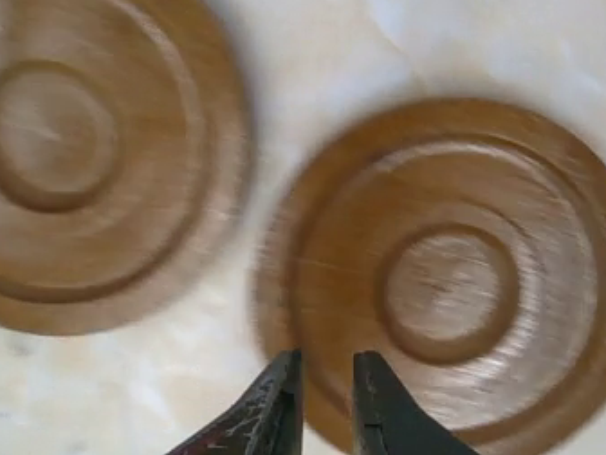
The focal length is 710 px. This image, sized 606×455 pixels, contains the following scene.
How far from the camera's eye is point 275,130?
0.196 metres

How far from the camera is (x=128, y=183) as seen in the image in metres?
0.192

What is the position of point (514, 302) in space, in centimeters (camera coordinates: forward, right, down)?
(19.3, 5.9, 2.1)

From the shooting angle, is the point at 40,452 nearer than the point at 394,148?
No

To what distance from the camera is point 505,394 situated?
0.197 meters

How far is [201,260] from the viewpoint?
19.3cm

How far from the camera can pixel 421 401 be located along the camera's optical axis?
19.8 cm

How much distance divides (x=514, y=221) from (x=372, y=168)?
0.041 meters

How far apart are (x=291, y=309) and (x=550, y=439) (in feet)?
0.275

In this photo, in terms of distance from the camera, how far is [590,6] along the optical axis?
18.4 centimetres

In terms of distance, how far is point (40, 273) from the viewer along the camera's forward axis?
0.198 m

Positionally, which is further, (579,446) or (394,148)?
(579,446)

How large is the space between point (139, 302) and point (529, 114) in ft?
0.379

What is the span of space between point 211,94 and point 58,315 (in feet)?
0.246

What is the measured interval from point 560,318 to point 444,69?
0.075m

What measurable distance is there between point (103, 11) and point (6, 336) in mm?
99

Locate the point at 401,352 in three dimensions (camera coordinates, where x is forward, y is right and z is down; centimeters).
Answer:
(19.7, 2.8, 3.5)

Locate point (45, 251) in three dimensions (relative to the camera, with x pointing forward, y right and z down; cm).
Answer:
(19.8, -7.0, 0.7)

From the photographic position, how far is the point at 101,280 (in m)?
0.197

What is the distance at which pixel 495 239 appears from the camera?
18.9 centimetres

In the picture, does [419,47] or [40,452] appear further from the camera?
[40,452]
